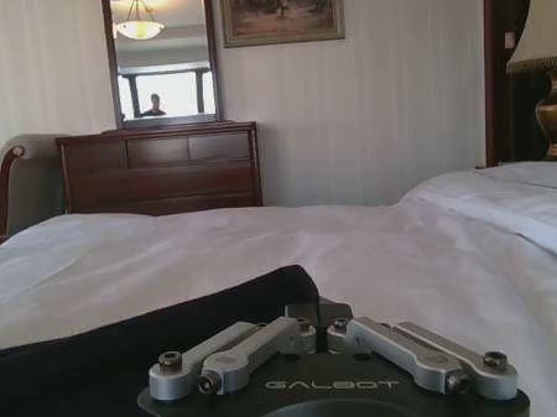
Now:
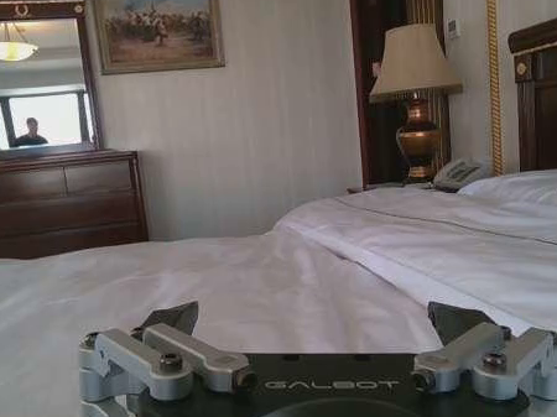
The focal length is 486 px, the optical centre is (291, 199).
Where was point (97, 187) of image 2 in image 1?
[217, 156]
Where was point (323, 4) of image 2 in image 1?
out of view
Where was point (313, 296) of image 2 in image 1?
[477, 264]
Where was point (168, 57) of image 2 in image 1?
[289, 29]
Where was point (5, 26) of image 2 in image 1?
[137, 6]
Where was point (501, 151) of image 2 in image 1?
out of view
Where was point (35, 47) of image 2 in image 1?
[162, 26]
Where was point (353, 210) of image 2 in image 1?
[499, 182]
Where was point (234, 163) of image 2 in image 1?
[349, 138]
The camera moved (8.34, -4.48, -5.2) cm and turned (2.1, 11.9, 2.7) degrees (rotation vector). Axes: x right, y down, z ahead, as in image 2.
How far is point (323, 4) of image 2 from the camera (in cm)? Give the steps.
Match in image 1: out of view, so can't triangulate
Depth by eye ≈ 343.3 cm
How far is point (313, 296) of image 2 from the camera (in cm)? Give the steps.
Match in image 1: (477, 264)
Lens distortion: small
Without the rotation = (477, 264) rotated by (-2.1, -11.9, -2.7) degrees = (372, 272)
Disparity in x = 372 − 313 = 59 px
Pixels from centre = 372 − 291 = 81 px
Depth = (focal length × move right − pixels from centre × move ahead) / disparity = (486 × 8.34 − 81 × (-5.2)) / 59 = (4053.24 − (-421.2)) / 59 = 4474.44 / 59 = 75.8 cm
